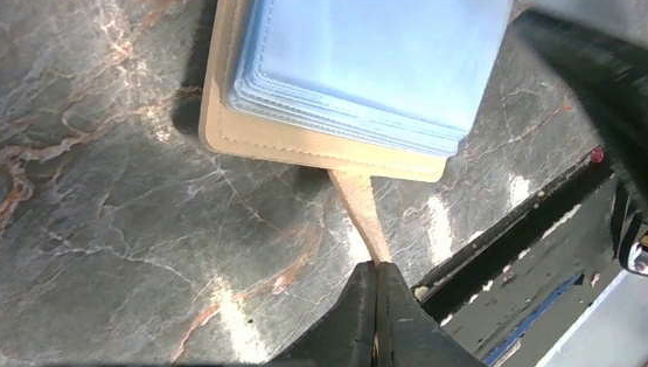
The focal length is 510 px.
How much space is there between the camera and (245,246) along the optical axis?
0.154 metres

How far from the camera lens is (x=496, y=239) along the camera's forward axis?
10.22 inches

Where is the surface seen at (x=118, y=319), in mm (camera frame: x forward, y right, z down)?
(137, -53, 36)

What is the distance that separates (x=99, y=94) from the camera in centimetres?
11.7

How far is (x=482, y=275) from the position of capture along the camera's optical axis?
0.256m

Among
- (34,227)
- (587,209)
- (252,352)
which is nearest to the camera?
(34,227)

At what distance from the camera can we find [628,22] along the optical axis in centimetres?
26.2

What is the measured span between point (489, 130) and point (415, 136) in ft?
0.217

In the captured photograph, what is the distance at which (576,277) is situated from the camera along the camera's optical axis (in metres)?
0.327

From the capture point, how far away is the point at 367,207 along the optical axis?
16.4cm

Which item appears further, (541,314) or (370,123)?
(541,314)

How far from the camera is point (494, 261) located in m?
0.261

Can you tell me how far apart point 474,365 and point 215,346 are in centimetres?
10.3

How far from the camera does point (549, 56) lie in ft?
0.437

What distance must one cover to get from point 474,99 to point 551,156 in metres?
0.111

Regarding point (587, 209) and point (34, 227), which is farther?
point (587, 209)

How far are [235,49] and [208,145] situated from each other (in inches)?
0.96

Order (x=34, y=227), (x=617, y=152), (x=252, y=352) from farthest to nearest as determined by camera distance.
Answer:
(x=252, y=352)
(x=617, y=152)
(x=34, y=227)

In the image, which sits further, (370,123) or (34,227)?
(370,123)

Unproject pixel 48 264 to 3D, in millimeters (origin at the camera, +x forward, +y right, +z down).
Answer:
(122, -62, 19)

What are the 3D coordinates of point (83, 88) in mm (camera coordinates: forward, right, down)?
(115, -50, -20)

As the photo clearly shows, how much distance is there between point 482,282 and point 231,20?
18.9cm

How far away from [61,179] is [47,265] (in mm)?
21
